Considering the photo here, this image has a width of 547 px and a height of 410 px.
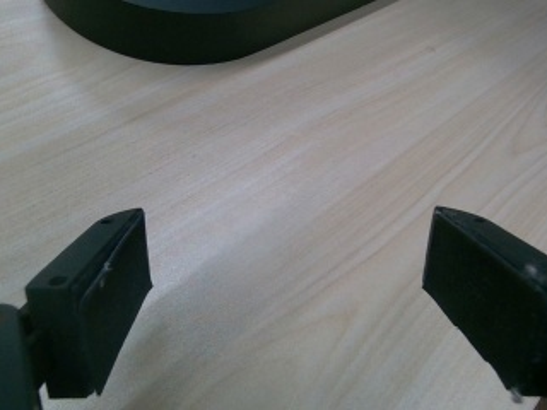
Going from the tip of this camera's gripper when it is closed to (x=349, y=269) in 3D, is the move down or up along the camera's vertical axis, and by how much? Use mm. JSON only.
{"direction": "down", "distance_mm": 18}

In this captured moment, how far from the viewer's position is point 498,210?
0.612ft

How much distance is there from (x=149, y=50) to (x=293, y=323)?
13.8 centimetres

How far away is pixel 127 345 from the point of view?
0.12 meters

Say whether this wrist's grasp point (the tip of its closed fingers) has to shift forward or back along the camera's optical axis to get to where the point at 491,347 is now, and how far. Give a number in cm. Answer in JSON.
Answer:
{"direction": "back", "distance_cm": 3.7}

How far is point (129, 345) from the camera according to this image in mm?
119

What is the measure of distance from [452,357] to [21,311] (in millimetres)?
144

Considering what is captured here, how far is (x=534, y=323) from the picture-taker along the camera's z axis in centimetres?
6.6

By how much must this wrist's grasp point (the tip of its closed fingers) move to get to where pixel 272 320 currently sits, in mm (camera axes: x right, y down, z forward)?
(-3, 34, 21)

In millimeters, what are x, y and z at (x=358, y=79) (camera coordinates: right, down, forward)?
(46, -69, 208)

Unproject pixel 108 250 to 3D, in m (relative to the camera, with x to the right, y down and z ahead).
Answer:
(-0.034, 0.009, 0.074)

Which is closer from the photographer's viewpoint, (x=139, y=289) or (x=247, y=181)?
(x=139, y=289)

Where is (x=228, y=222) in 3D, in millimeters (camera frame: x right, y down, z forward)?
(-18, 7, 148)

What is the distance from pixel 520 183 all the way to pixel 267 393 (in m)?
0.17

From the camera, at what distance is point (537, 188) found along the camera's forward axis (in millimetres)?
201

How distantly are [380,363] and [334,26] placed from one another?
0.19 metres

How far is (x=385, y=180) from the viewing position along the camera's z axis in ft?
0.59

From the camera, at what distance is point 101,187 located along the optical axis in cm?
14.2

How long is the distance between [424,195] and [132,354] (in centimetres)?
14.3

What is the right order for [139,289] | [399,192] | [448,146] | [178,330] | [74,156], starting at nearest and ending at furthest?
[139,289], [178,330], [74,156], [399,192], [448,146]

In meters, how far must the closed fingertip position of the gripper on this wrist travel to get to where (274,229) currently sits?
0.04

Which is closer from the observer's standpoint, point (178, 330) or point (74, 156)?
point (178, 330)

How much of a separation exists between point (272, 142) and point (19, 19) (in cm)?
13.5

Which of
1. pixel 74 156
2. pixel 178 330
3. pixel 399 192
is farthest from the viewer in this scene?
pixel 399 192

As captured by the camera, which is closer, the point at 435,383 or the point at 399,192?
the point at 435,383

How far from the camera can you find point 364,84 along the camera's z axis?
207 mm

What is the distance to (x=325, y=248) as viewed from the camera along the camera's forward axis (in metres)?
0.15
